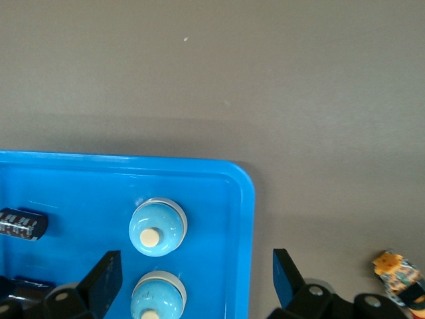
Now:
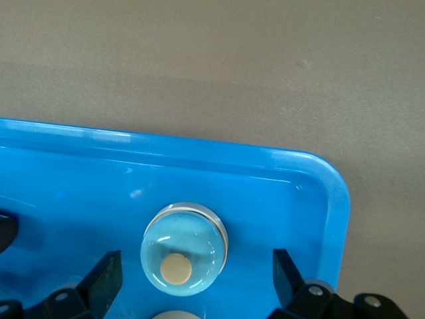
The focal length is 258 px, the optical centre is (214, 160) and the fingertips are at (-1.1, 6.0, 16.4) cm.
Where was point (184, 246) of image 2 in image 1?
[155, 224]
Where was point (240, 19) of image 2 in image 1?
[185, 76]
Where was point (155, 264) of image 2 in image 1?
[137, 236]
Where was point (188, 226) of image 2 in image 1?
[157, 212]
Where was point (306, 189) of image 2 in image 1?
[230, 183]
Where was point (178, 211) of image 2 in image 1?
[152, 203]
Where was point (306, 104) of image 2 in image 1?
[228, 129]
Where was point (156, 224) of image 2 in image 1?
[137, 212]
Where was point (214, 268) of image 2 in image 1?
[175, 237]
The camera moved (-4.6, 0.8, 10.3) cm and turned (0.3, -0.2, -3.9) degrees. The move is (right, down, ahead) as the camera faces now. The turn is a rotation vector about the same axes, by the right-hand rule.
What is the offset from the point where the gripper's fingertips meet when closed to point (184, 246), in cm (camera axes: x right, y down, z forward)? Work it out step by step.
In image 1: (155, 224)
Lens distortion: small
Without the rotation = (155, 224) rotated by (-0.3, 0.2, 3.9) degrees = (152, 221)
Shift in x = 152 - 184 = -32 px
Pixels from centre = 152 - 214 = -62 px
Depth = (focal length × move right - pixels from centre × move ahead) / shift = (258 × (-4.6) - (-62) × 10.3) / (-32) = (-1186.8 - (-638.6)) / (-32) = -548.2 / (-32) = 17.1 cm
Right of the camera = (x - centre x) × depth / focal length = (184 - 214) × 17.1 / 258 = -2.0 cm
Down from the camera = (y - centre y) × depth / focal length = (246 - 160) × 17.1 / 258 = 5.7 cm
From the fingertips = (right, down, depth) - fingertips = (-2.0, 5.7, 17.1) - (-1.1, 6.0, 16.4) = (-0.9, -0.3, 0.7) cm
Would the fingertips close on that exact spot? maybe
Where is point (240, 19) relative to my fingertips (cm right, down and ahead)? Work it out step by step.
In image 1: (185, 76)
Lens distortion: small
Without the rotation = (185, 76) rotated by (-0.3, 0.2, 3.9) degrees = (192, 76)
Shift in y = 76 - 19 = 57 px
Pixels from centre = 76 - 160 = -84 px
Depth = (focal length × move down - pixels from centre × move ahead) / shift = (258 × 0.8 - (-84) × 10.3) / 57 = (206.4 - (-865.2)) / 57 = 1071.6 / 57 = 18.8 cm
Right of the camera ≈ 2.0 cm
Down from the camera ≈ -10.4 cm
From the fingertips = (right, down, depth) - fingertips = (2.0, -10.4, 18.8) - (-1.1, 6.0, 16.4) = (3.1, -16.4, 2.4) cm
Would the fingertips close on that exact spot? no
